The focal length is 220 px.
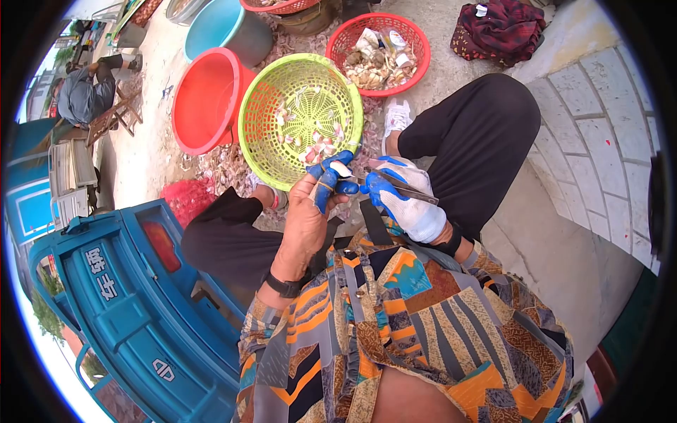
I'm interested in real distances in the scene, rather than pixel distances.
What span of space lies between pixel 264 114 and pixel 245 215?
320 mm

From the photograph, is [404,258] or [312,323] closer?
[312,323]

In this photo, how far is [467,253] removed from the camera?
287 mm

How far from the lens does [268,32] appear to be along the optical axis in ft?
2.332

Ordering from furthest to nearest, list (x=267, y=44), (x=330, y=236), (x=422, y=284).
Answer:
(x=267, y=44), (x=330, y=236), (x=422, y=284)

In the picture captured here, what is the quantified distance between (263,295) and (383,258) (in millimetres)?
214

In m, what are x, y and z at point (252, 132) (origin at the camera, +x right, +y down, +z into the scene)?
(-0.241, -0.217, 0.562)

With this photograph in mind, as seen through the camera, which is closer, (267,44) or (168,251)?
(168,251)

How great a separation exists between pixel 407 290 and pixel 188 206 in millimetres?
1083

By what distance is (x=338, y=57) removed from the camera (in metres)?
0.654

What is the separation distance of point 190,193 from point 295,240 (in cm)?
93.8

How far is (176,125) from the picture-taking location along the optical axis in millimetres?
635

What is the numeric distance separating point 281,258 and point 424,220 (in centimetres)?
21.5

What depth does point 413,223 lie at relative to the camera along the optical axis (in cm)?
28.1

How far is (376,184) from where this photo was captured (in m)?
0.262

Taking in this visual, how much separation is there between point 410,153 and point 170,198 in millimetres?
1212

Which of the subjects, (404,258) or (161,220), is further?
(161,220)

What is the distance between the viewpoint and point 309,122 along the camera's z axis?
0.568 metres

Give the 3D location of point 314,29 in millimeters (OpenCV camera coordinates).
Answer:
(-94, -755, 683)

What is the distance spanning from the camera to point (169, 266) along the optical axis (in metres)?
0.552

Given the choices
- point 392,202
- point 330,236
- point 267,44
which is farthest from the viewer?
point 267,44

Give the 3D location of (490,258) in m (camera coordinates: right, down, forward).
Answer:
(0.257, 0.084, 0.290)

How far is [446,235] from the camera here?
28.7 centimetres
